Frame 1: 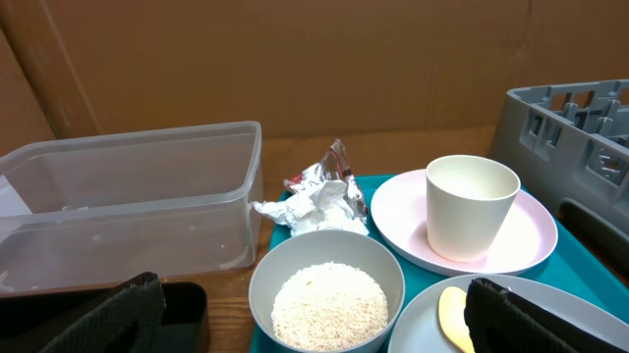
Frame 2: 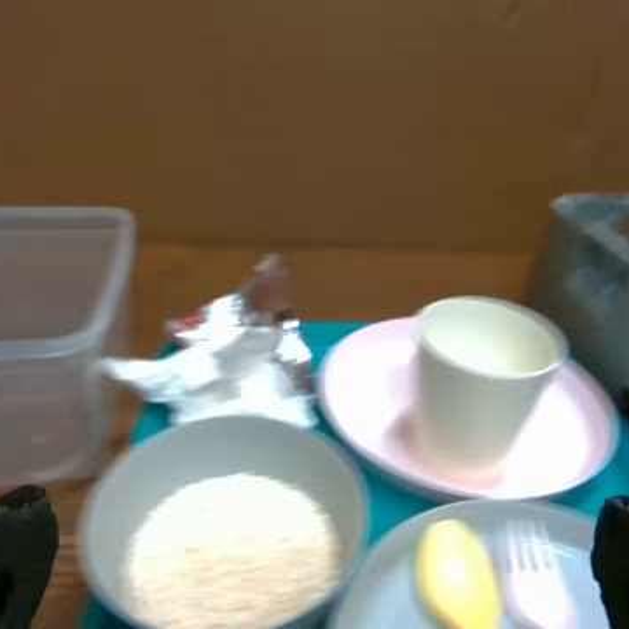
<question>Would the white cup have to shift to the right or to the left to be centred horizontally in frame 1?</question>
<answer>left</answer>
